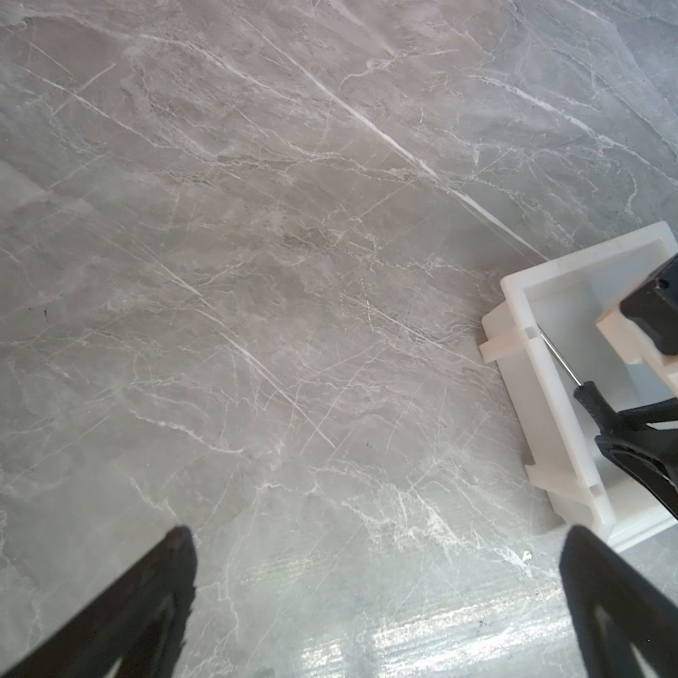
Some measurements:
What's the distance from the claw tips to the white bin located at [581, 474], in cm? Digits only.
16.8
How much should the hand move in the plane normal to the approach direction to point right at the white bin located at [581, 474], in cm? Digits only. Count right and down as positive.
11.4, 7.6
